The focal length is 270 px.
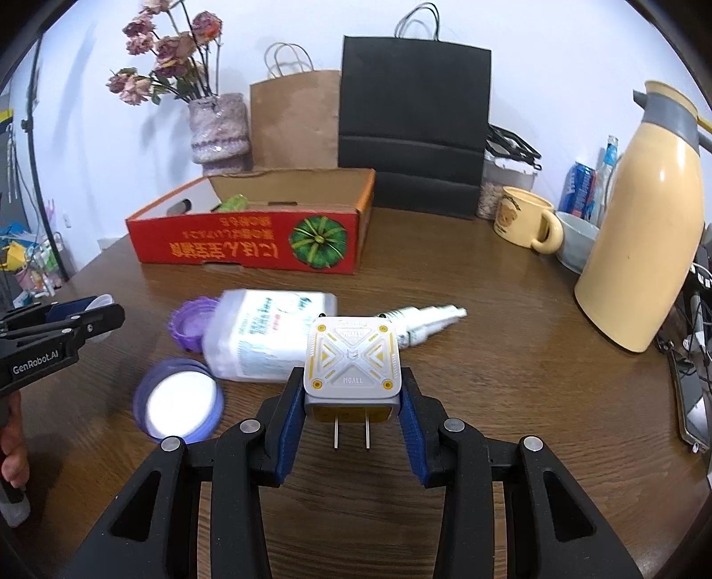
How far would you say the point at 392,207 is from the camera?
45.2cm

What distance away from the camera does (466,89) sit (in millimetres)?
306

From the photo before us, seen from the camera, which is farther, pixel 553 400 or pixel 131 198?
pixel 131 198

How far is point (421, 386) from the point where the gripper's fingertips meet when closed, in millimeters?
68

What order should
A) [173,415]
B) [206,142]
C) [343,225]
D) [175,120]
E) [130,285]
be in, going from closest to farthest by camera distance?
1. [173,415]
2. [343,225]
3. [130,285]
4. [206,142]
5. [175,120]

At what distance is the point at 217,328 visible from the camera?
0.504 ft

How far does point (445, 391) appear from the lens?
17.1cm

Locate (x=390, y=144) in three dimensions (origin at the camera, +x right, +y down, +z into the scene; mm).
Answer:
(62, -257, 393)

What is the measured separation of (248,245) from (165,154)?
62.1 centimetres

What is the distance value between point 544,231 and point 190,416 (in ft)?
1.577

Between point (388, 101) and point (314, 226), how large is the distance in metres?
0.286

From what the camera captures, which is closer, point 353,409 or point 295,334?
point 353,409

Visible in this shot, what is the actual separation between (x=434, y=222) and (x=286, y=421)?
15.82 inches

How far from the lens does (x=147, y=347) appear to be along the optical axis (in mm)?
190

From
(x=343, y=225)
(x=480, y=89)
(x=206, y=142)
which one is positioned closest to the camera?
(x=343, y=225)

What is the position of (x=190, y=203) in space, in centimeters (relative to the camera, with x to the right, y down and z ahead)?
(-27.9, -17.0, 38.9)

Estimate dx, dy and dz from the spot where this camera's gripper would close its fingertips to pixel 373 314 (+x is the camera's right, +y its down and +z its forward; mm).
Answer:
(16, -26, 104)

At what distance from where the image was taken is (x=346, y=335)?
11.5cm

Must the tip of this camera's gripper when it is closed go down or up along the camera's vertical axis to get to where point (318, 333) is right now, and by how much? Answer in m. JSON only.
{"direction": "up", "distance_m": 0.023}

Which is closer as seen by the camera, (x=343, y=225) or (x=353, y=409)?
(x=353, y=409)

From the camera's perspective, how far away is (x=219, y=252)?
0.916 feet

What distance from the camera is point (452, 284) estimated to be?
27.2 centimetres

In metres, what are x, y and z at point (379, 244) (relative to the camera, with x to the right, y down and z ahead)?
(0.034, -0.072, 0.340)

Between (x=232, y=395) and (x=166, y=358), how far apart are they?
75 mm

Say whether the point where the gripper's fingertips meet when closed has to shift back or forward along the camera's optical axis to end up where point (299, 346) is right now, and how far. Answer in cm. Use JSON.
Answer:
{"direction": "forward", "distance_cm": 2.3}

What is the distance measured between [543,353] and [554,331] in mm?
42

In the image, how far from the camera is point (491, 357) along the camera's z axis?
7.64 inches
